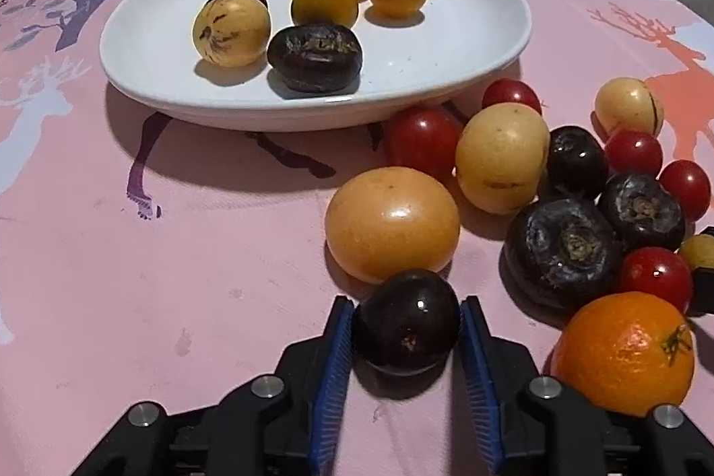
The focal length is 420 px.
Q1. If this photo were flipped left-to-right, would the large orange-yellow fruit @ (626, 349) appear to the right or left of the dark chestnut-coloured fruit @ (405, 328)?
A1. Left.

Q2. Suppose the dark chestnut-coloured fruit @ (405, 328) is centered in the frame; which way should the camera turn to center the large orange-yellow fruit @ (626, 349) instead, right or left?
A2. Right.

